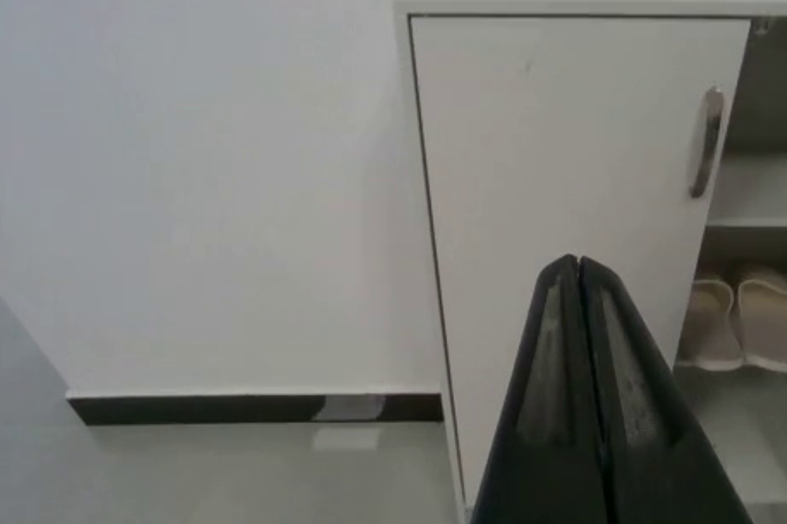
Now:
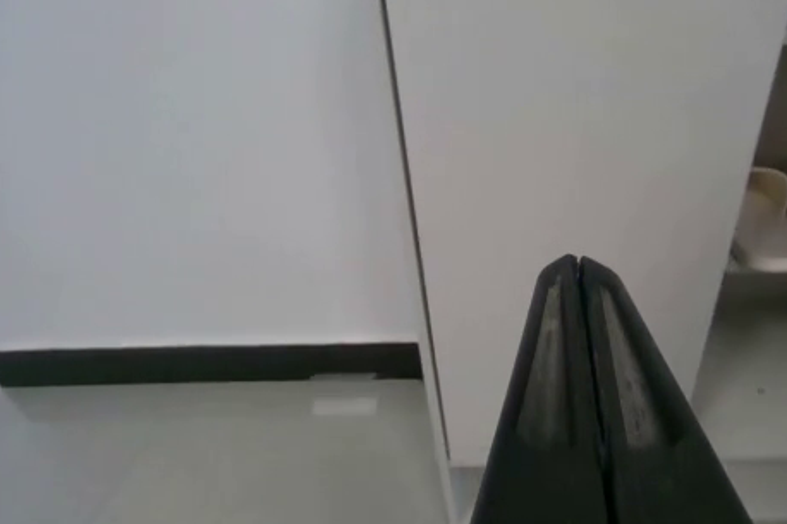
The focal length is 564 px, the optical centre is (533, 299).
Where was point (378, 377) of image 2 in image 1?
[402, 420]
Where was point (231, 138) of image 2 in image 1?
[288, 240]
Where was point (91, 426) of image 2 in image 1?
[161, 461]
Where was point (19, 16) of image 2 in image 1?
[136, 157]
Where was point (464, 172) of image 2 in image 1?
[478, 312]
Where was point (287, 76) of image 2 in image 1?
[336, 197]
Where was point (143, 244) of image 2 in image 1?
[211, 317]
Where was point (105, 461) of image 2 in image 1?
[175, 491]
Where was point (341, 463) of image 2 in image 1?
[369, 496]
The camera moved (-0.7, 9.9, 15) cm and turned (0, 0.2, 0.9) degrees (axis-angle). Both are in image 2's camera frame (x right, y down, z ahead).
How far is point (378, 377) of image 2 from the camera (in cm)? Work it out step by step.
In image 1: (402, 420)
Lens distortion: small
With the camera's turn undone = (402, 420) rotated by (0, -0.2, -0.9) degrees = (402, 422)
Disparity in y = 422 - 377 = 45 px
Pixels from centre = 422 - 299 = 123 px
Depth = (focal length * move down - pixels from centre * move ahead) / disparity = (564 * 9.9 - 123 * 15) / 45 = (5583.6 - 1845) / 45 = 3738.6 / 45 = 83.1 cm
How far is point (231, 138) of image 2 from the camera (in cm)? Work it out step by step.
In image 1: (288, 240)
Lens distortion: small
With the camera's turn undone = (288, 240) rotated by (0, -0.2, -0.9) degrees = (285, 244)
Disparity in y = 244 - 138 = 106 px
Pixels from centre = 244 - 299 = -55 px
Depth = (focal length * move down - pixels from centre * move ahead) / disparity = (564 * 9.9 - (-55) * 15) / 106 = (5583.6 - (-825)) / 106 = 6408.6 / 106 = 60.5 cm
